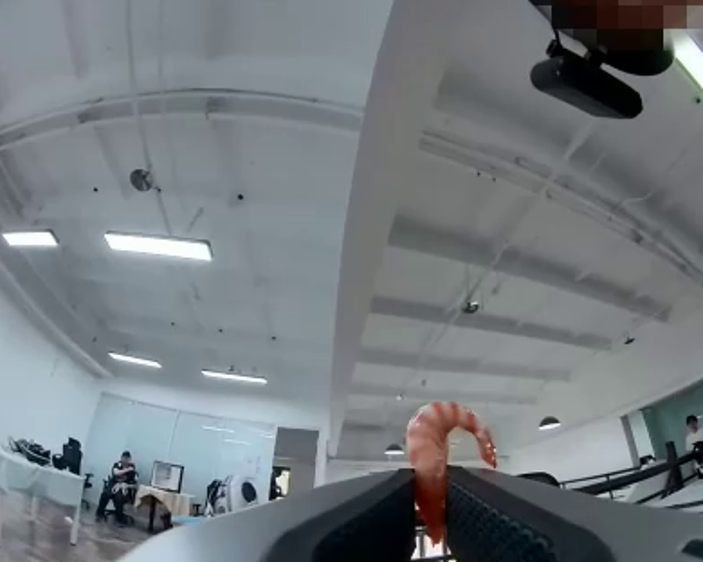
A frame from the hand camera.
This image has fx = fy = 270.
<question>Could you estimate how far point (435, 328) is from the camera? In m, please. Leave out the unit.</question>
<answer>4.45</answer>
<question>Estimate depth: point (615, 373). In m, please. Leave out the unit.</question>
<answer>3.97</answer>
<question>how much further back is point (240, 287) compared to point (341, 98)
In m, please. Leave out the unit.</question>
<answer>2.22</answer>
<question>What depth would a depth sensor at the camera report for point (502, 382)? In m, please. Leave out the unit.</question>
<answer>5.42</answer>
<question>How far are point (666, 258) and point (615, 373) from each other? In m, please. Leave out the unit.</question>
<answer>3.54</answer>
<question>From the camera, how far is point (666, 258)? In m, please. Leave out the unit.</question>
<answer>2.13</answer>
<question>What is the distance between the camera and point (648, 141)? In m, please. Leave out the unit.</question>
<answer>1.48</answer>
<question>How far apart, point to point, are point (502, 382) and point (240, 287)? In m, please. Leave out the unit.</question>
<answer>5.78</answer>
